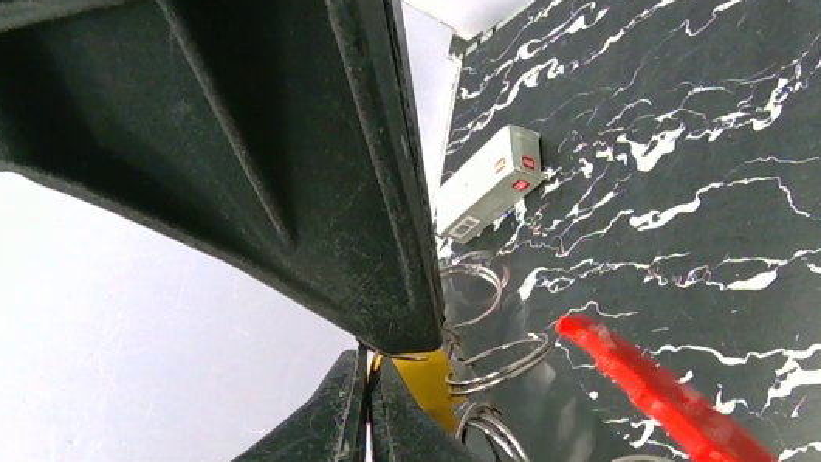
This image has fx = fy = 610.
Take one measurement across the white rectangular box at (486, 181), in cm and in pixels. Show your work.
Real span ≈ 6.1 cm
Opposite edges: (468, 160), (510, 208)
Span in pixels = √((510 - 468)² + (208 - 160)²) = 64 px
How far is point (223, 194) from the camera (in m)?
0.105
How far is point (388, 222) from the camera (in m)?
0.105
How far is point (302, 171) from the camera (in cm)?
10.1
